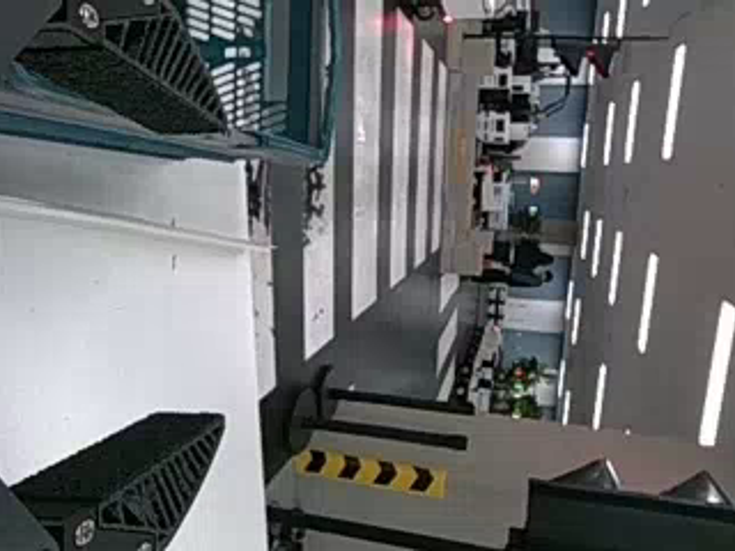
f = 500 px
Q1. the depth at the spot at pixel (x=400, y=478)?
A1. That's 247.9 cm.

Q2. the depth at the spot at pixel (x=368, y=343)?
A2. That's 377.3 cm.

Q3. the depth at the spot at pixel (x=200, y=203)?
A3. That's 54.6 cm.

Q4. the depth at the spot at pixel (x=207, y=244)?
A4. That's 55.3 cm.

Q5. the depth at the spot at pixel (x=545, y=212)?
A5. That's 1208.4 cm.

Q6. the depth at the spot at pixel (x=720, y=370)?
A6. That's 361.2 cm.

